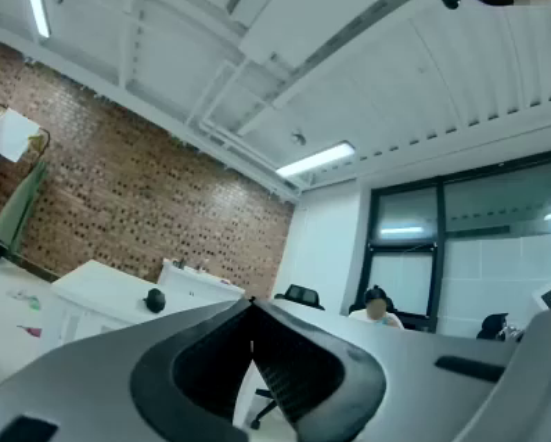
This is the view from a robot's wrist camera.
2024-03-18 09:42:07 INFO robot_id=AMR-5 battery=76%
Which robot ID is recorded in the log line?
AMR-5
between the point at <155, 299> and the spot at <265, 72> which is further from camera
The spot at <265, 72>.
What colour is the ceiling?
White
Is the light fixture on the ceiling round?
No, it's long and straight.
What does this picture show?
A tilted, wide-angle view of an office-like room with a patterned wall, a white ceiling, pale furniture and a person seated in the background, with dark gripper parts at the bottom.
